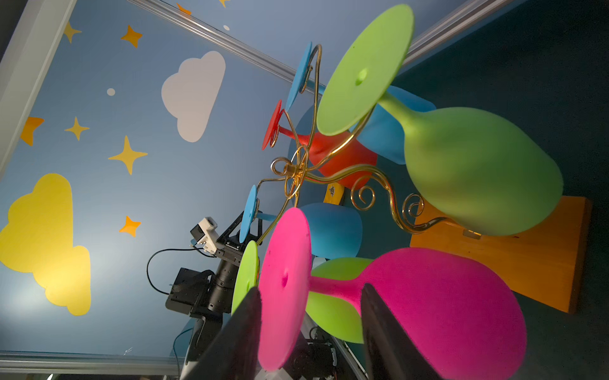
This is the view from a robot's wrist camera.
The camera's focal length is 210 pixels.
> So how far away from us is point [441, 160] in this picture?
About 145 mm.
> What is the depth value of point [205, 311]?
I'd estimate 440 mm.
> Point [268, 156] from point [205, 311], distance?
The distance is about 513 mm.
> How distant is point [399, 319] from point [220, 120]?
I'd say 782 mm.
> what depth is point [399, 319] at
It's about 124 mm away.
